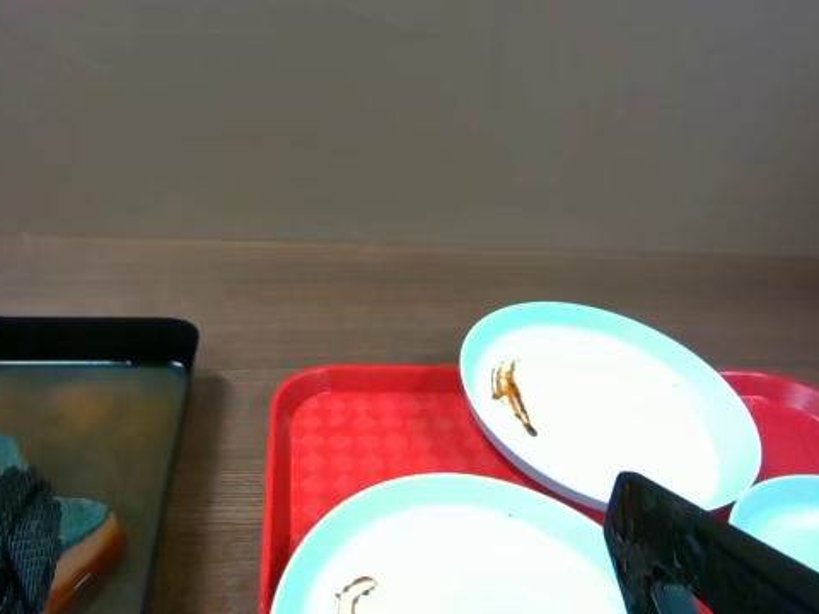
For the fingertips to be even with the red tray near (x=367, y=418), the arm must advance 22.4cm.
The TCP must translate sideways to align with the red tray near (x=367, y=418), by 2.5cm right.
